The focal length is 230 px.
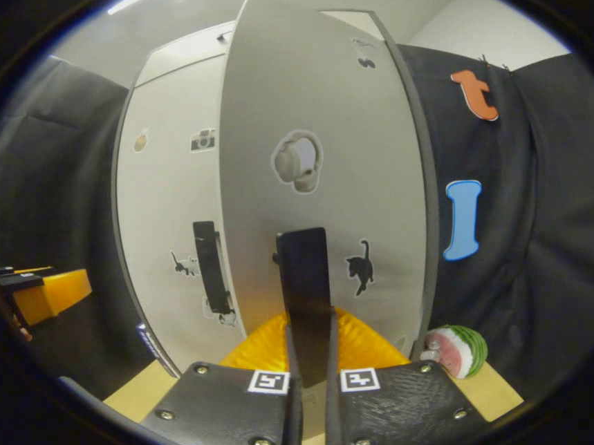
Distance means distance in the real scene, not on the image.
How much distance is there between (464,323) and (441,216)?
14.57 inches

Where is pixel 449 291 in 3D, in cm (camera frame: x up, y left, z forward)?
(-19.9, -37.2, 42.9)

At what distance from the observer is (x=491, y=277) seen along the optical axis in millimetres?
393

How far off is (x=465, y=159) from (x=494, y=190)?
11.8 cm

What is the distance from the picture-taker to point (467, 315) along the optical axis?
16.54 inches

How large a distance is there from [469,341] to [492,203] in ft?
1.187

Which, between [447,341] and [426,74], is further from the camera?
[426,74]

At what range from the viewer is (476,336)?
0.278 m

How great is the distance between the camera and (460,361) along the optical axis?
0.198m

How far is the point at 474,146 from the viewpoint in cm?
36.7

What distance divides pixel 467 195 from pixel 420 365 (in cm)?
49.2

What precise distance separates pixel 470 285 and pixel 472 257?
8.6cm

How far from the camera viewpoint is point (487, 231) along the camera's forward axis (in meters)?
0.387

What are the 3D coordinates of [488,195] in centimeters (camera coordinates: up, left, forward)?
(7.1, -45.1, 37.6)

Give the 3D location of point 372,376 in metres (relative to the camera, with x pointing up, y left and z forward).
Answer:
(-0.065, -0.026, 0.060)

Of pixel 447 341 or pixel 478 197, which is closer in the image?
pixel 447 341

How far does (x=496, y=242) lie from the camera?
1.246 feet

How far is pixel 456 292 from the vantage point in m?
0.424

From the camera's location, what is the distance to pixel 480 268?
401 millimetres

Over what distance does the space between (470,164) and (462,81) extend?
28.3 centimetres
